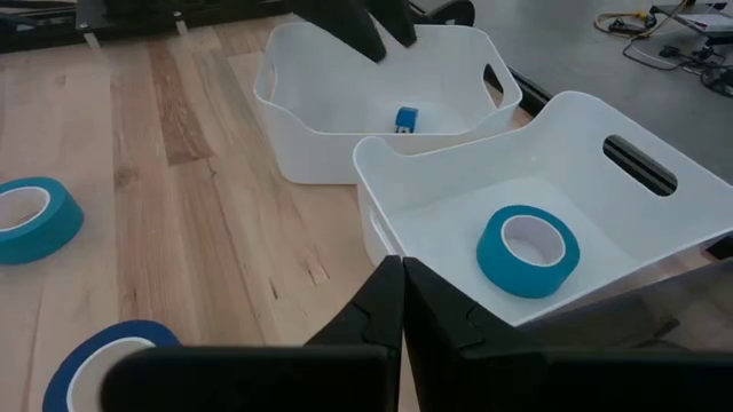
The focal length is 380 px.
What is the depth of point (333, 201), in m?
0.306
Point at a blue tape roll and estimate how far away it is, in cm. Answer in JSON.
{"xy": [143, 330], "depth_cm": 20.6}
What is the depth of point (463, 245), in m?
0.275
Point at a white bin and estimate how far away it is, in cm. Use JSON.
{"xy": [332, 96], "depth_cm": 38.8}
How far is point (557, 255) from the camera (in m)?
0.244
